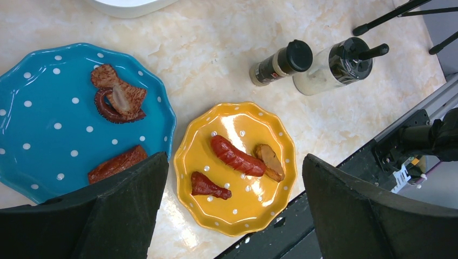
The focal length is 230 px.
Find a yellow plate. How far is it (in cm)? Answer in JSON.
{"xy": [241, 215], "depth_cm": 35.4}
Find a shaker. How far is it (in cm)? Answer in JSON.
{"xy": [342, 63], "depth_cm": 31.7}
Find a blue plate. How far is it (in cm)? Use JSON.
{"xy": [59, 138], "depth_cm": 27.3}
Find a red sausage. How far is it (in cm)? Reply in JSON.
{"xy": [241, 161], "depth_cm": 32.9}
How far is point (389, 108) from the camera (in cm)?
51.0
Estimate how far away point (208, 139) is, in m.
0.34
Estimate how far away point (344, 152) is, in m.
0.45
